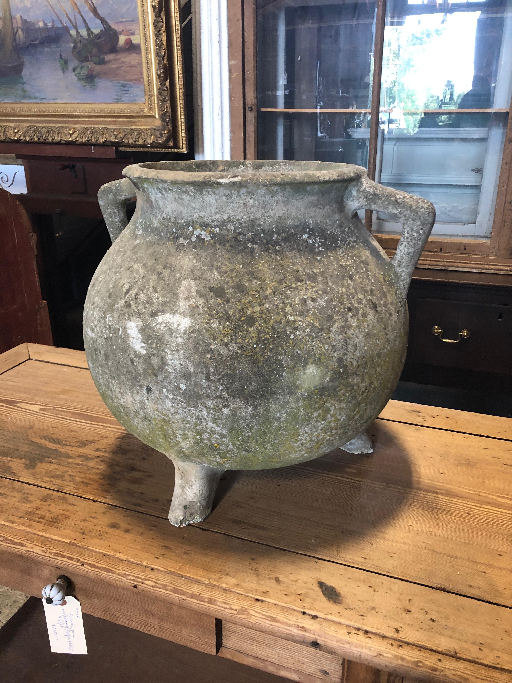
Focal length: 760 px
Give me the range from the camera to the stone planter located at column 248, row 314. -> 1.007 m.
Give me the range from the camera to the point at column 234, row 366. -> 1.008 m.
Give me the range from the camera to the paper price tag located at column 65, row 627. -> 1.182 m.
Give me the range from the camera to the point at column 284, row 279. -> 1.026 m.
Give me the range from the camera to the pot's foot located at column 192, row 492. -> 1.156 m.
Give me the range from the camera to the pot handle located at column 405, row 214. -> 1.093 m.
